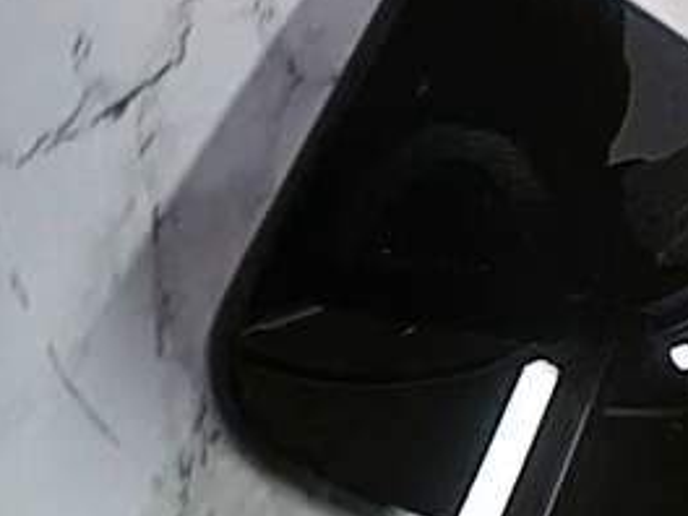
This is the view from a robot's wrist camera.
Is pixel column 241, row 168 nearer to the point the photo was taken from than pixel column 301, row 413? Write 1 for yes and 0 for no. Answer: 0
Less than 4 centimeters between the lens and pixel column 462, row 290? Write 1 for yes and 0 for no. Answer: 0
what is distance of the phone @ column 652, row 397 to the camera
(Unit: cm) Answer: 8.6
